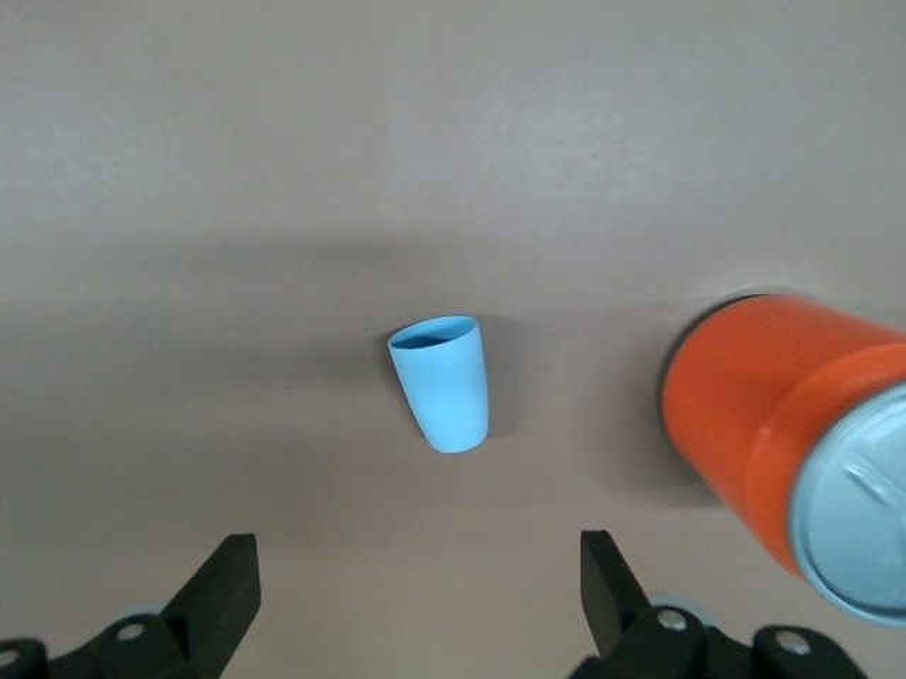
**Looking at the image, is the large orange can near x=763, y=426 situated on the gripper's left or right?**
right

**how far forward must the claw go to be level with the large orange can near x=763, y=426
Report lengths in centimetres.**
18.0 centimetres

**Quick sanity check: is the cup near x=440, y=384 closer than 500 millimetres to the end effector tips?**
yes

